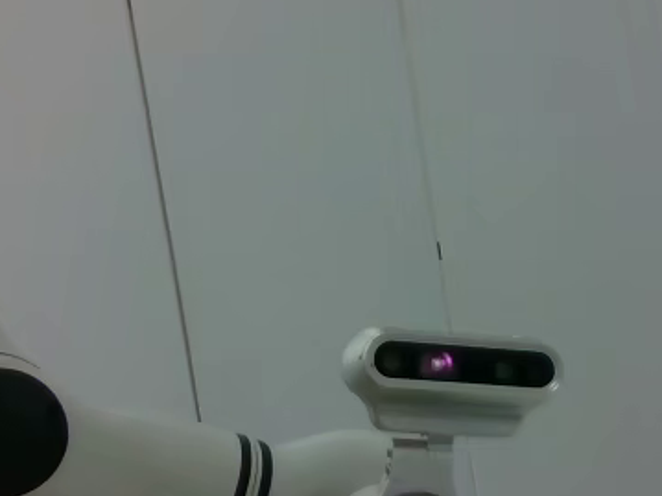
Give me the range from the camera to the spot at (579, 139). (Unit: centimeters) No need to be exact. 146 cm
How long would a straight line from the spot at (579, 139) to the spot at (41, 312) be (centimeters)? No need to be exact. 76 cm
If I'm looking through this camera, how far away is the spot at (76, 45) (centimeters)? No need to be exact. 153 cm
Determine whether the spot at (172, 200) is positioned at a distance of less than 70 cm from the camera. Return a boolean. false
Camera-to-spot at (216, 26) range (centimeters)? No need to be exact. 151 cm
